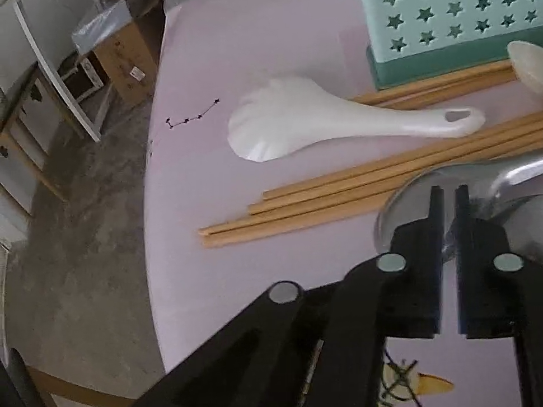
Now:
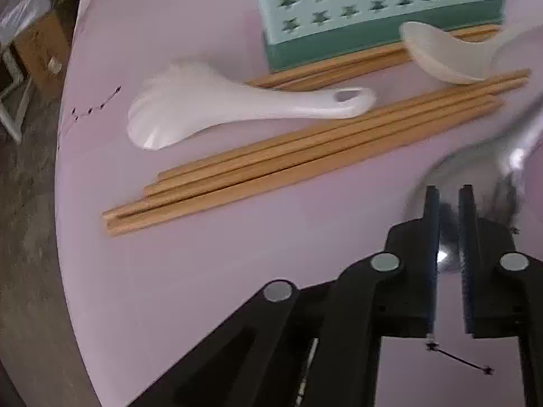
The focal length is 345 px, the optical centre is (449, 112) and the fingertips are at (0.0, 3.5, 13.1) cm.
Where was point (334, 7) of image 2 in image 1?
[440, 27]
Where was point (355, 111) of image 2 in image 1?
[465, 131]
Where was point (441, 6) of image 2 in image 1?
[542, 25]
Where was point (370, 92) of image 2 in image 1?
[480, 113]
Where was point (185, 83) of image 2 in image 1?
[288, 98]
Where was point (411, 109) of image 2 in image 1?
[519, 129]
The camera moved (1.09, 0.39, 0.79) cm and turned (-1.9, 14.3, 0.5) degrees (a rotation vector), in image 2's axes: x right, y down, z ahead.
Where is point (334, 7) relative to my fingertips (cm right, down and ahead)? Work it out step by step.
Match in image 1: (440, 27)
Lens distortion: too large to triangulate
Estimated depth ≈ 18.8 cm
Right of the camera ≈ -6.8 cm
Down from the camera ≈ -6.2 cm
Offset = (right, down, depth) − fingertips = (-6.8, -6.2, 18.8) − (0.0, 3.5, 13.1) = (-6.8, -9.7, 5.7) cm
Between the fingers? no
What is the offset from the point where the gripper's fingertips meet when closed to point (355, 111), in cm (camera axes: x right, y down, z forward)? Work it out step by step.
Match in image 1: (465, 131)
Lens distortion: too large to triangulate
Estimated depth ≈ 17.3 cm
Right of the camera ≈ -4.9 cm
Down from the camera ≈ 0.0 cm
Offset = (right, down, depth) − fingertips = (-4.9, 0.0, 17.3) − (0.0, 3.5, 13.1) = (-4.9, -3.5, 4.2) cm
Between the fingers? no
